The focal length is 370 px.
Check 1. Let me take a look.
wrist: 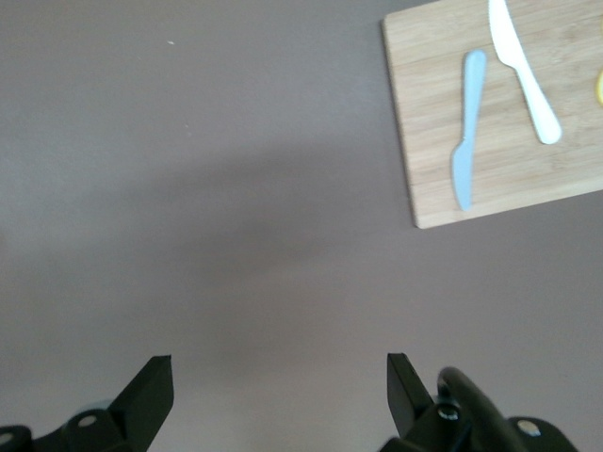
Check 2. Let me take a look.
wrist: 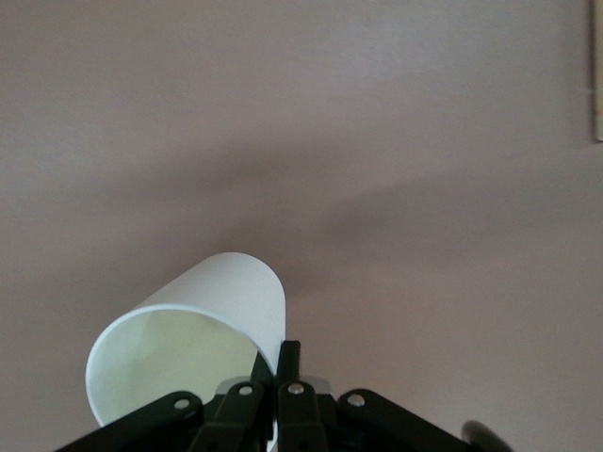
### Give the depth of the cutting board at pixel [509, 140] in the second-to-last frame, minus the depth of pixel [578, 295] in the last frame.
10.7 cm

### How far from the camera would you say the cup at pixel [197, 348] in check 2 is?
19.9 cm

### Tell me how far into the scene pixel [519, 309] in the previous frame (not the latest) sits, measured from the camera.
47.7 cm

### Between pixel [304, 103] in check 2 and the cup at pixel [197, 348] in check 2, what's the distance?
18.2 cm

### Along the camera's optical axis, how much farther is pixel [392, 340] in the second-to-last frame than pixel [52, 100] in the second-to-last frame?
7.8 cm

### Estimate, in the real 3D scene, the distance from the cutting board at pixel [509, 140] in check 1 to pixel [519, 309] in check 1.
22.3 cm

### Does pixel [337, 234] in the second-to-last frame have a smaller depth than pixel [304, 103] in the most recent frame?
no

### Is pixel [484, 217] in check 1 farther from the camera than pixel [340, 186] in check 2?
yes

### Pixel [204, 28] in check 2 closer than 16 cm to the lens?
no

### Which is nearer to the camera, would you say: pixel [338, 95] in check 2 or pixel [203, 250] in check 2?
pixel [338, 95] in check 2

